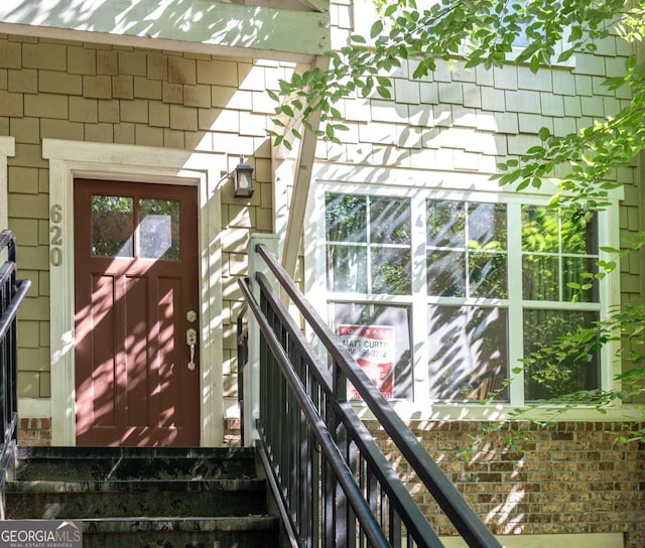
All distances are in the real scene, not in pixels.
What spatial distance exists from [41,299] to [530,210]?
3565mm

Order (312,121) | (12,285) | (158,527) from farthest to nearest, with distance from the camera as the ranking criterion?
(312,121)
(12,285)
(158,527)

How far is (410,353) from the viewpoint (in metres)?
7.20

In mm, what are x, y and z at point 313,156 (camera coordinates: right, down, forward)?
(-52, -709, 6246)

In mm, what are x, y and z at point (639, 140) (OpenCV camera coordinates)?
(1881, -793, 6141)

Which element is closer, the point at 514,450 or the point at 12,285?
the point at 12,285

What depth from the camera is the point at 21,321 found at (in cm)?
630

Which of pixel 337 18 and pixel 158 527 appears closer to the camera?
pixel 158 527

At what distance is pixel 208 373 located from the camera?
6637 mm

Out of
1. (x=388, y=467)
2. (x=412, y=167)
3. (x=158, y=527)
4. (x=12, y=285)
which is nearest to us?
(x=388, y=467)

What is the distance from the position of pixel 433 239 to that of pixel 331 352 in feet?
13.0

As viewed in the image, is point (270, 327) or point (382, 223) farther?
point (382, 223)

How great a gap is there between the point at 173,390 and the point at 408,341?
1681 mm

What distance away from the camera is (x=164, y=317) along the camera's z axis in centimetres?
667

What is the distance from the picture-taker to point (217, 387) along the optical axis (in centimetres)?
663

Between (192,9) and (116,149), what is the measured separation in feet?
4.84

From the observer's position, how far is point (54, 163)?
6438 mm

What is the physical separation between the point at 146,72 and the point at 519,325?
10.4 feet

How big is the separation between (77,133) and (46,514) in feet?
9.93

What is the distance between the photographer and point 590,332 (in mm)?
6449

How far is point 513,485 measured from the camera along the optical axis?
7.28 metres

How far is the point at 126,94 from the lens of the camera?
6.64 meters

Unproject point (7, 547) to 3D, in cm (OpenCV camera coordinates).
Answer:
(-113, 98, 370)
